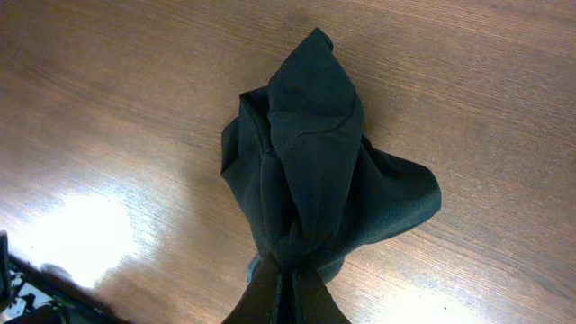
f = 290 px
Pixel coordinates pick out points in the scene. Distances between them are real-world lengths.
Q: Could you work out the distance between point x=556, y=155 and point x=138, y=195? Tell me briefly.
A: The estimated distance from point x=138, y=195 to point x=556, y=155 is 0.586 m.
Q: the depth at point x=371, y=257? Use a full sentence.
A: From the viewpoint of this photo, point x=371, y=257 is 0.393 m away.
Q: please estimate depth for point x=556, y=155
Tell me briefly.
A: Measured from the camera, point x=556, y=155 is 0.351 m away.
